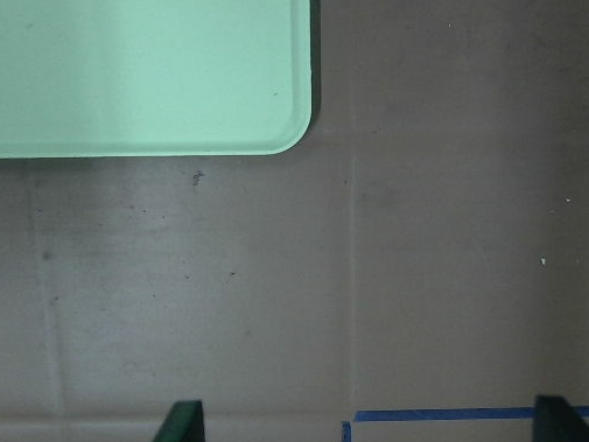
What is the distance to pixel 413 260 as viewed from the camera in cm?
43.5

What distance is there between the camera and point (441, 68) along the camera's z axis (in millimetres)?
404

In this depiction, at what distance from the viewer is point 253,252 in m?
0.438

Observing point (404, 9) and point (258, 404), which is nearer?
point (404, 9)

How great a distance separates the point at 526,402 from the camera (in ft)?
1.501

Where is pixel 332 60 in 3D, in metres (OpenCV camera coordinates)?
(0.029, -0.121, 0.406)

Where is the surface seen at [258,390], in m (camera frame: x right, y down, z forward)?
(-0.030, 0.144, 0.463)

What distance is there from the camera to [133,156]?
425 mm

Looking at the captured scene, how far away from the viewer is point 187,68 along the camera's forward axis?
410mm

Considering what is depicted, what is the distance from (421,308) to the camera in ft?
1.454

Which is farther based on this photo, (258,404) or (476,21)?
(258,404)

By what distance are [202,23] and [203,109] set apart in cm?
6.2

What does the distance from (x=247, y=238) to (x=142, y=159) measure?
0.333 feet

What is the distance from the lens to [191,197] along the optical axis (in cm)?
43.1

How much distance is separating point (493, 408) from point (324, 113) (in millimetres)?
290

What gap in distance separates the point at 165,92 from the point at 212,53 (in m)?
0.047

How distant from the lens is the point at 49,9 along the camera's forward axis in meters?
0.404

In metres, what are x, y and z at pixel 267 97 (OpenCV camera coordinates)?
(-0.020, -0.094, 0.412)

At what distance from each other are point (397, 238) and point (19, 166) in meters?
0.300

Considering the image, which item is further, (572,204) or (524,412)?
(524,412)

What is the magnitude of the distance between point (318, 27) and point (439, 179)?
148 mm
